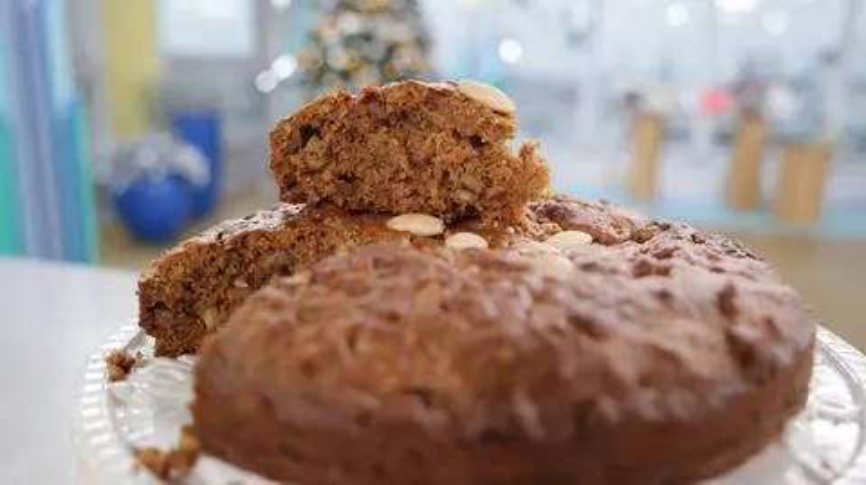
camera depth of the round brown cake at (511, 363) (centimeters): 50.7
